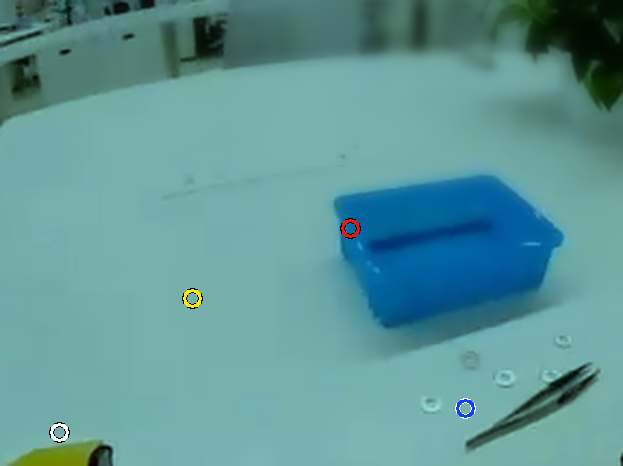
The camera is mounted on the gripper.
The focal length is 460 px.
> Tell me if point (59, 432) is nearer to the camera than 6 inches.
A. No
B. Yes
A
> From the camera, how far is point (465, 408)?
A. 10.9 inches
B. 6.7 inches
A
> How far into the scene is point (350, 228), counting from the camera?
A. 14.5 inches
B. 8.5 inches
A
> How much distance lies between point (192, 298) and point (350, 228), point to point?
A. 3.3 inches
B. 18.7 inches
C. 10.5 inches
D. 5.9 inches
D
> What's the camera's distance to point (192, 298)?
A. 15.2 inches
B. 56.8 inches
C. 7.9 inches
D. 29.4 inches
A
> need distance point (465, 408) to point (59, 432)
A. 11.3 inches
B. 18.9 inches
A
